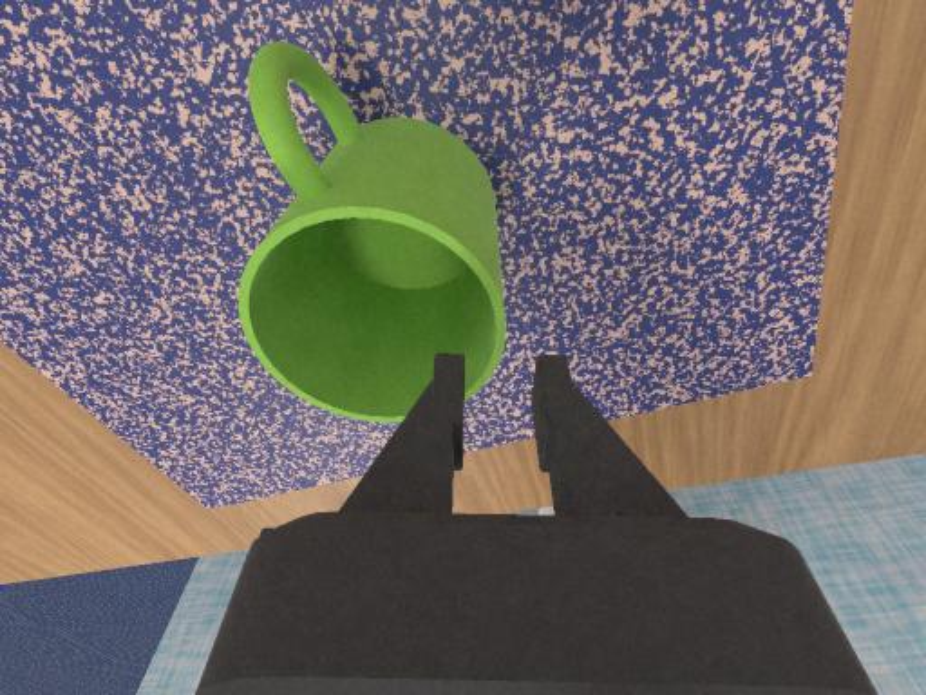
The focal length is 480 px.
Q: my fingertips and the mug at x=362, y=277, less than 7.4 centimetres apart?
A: Nope.
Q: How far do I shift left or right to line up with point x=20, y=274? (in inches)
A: Left by 9.4 inches.
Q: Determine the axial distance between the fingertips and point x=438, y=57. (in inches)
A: Roughly 4.3 inches.
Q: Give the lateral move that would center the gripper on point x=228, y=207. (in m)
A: Left by 0.120 metres.
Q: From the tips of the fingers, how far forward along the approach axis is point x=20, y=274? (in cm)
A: Roughly 10.9 centimetres.
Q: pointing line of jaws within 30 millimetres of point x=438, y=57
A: Nope.
